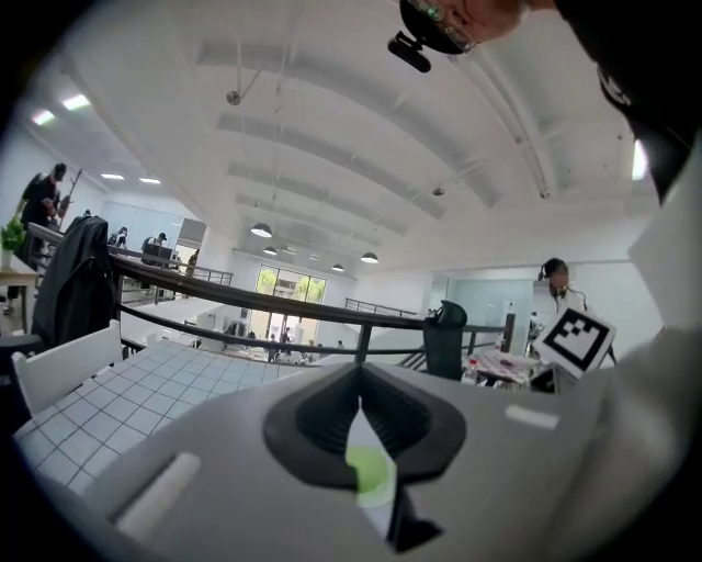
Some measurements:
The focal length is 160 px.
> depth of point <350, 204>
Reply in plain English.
It's roughly 4.34 metres from the lens.
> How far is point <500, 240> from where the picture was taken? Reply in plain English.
That's 2.87 metres.
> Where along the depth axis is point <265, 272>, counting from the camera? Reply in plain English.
Looks like 5.61 metres.
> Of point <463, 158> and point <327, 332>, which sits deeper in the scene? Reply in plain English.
That's point <327, 332>.
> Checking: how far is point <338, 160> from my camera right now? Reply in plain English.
2.80 metres or so.
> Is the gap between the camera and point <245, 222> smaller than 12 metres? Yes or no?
yes
